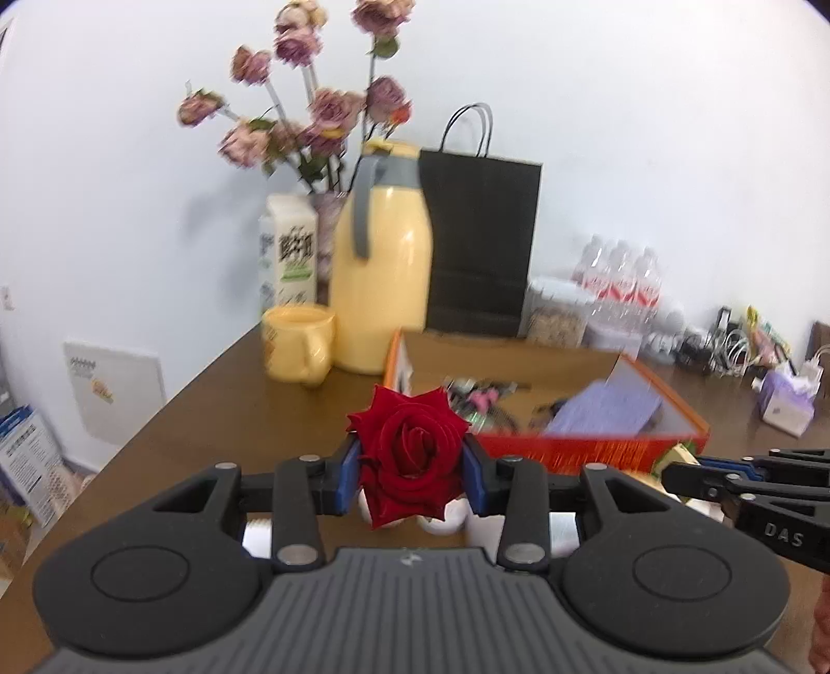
The jug seen at [382, 261] doesn't move. Which way, right or left, does the white bottle seen at [592, 251] need to travel in the image to reach it?
left
When the white bottle seen at [592, 251] is moved to the yellow mug seen at [298, 333], does it go right or left in the photo?
left
Is the jug seen at [382, 261] less than 20 centimeters wide from edge to edge? Answer yes or no.
Yes.
If a person carried the yellow mug seen at [298, 333] to the white bottle seen at [592, 251], would they be moving it farther from the camera or closer to the camera?
farther
